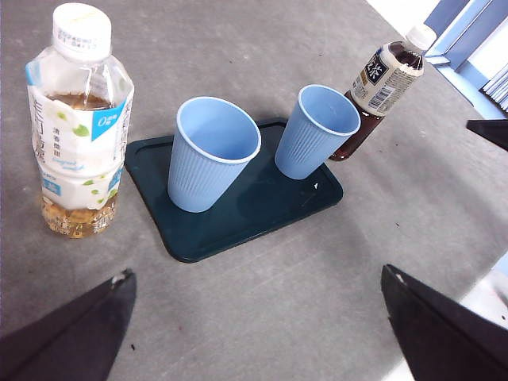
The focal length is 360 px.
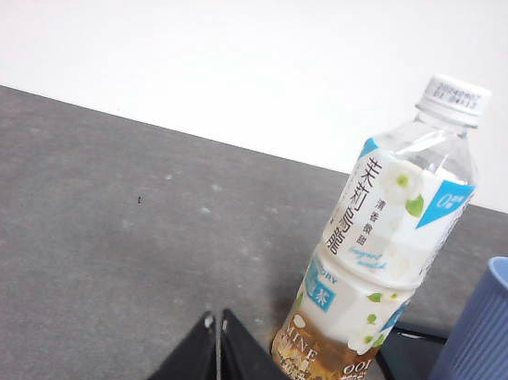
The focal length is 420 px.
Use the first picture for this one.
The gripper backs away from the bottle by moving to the right.
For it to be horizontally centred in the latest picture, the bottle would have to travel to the left.
